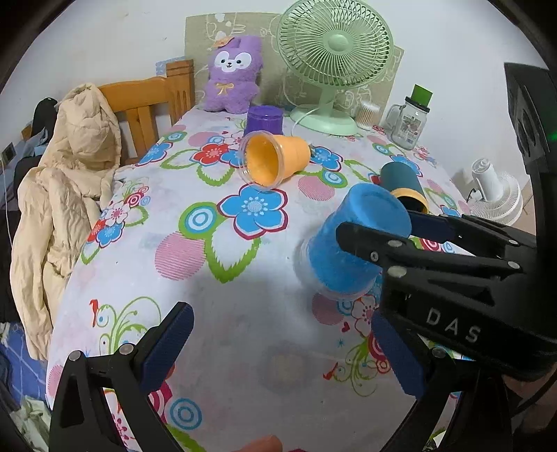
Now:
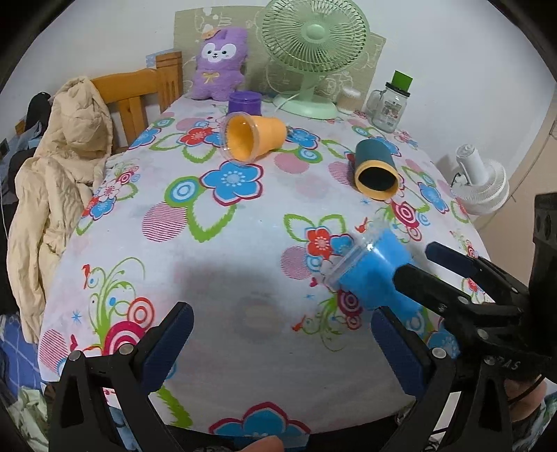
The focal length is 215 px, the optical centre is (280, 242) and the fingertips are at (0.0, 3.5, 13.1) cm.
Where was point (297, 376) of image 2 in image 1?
[328, 423]
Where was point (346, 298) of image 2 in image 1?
[377, 341]
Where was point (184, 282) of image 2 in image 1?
[205, 329]
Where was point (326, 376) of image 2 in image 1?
[355, 421]
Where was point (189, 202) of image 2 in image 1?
[207, 234]
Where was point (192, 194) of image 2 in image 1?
[210, 223]
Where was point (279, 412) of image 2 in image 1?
out of view
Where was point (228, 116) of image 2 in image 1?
[249, 135]
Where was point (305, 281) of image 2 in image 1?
[337, 326]
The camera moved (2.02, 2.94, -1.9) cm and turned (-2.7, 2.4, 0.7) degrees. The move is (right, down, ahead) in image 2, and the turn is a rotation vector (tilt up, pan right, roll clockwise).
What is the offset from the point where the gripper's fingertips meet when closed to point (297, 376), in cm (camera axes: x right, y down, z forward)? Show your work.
In image 1: (328, 423)
Lens distortion: too large to triangulate
Depth by eye ≈ 15.1 cm
Right of the camera ≈ 1.4 cm
Down from the camera ≈ 11.0 cm
From the fingertips = (right, down, depth) - fingertips = (1.4, 11.0, 15.1) - (0.0, 3.5, 13.1) = (1.4, 7.5, 2.0) cm
Between the fingers? no
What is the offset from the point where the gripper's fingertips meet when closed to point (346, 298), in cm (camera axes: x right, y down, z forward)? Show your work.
In image 1: (377, 341)
Lens distortion: too large to triangulate
Depth by eye ≈ 19.8 cm
Right of the camera ≈ 6.5 cm
Down from the camera ≈ 5.4 cm
From the fingertips = (right, down, depth) - fingertips = (6.5, 5.4, 19.8) - (0.0, 3.5, 13.1) = (6.5, 1.9, 6.7) cm
Between the fingers? no
